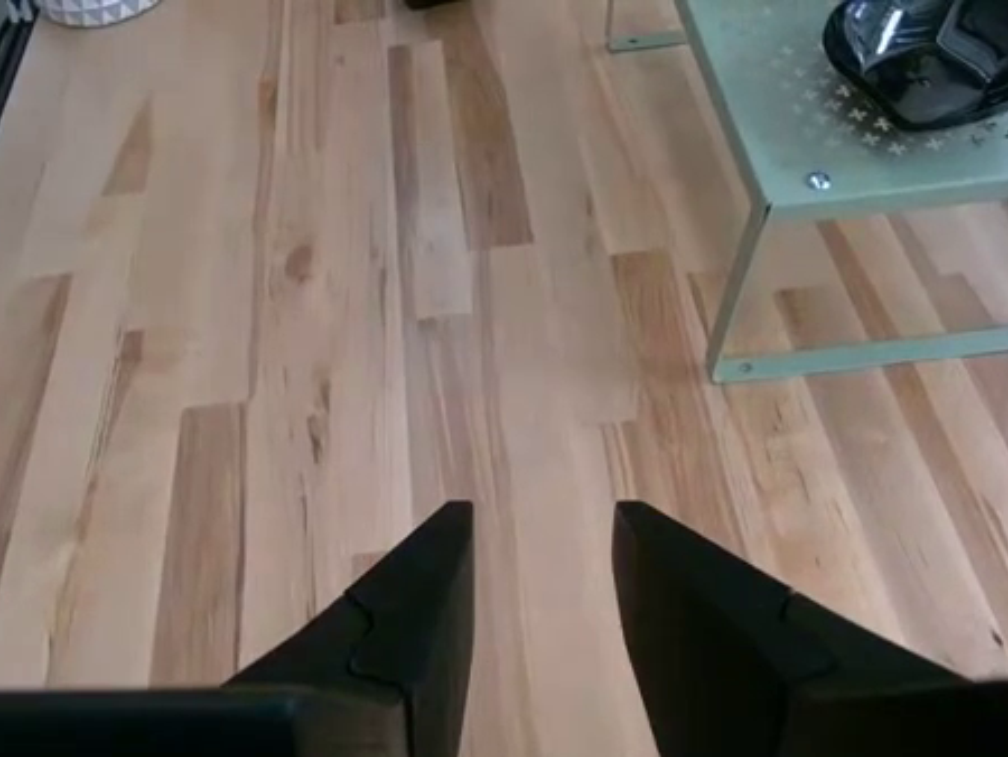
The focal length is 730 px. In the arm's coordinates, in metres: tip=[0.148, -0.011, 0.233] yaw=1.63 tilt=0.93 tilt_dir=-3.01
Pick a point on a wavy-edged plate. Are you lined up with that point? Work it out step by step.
Wavy-edged plate: pixel (948, 52)
Spot straight below the gripper: (565, 745)
Error right in the image ≈ 0.168 m
Error up in the image ≈ 0.230 m
Image right, in the arm's axes = (cos(yaw), sin(yaw)) = (cos(1.63), sin(1.63)) = (-0.059, 0.998)
Image up, in the arm's axes = (-sin(yaw), cos(yaw)) = (-0.998, -0.059)
Move = error right × image right + error up × image up = 0.168 × (-0.059, 0.998) + 0.230 × (-0.998, -0.059) = (-0.239, 0.154) m
New position = tip + move = (0.148, -0.011) + (-0.239, 0.154) = (-0.091, 0.143) m
Length of the move = √((-0.239)² + 0.154²) = 0.284 m
Lined up (within 0.02 m)? 0.284 ≥ 0.02, so no
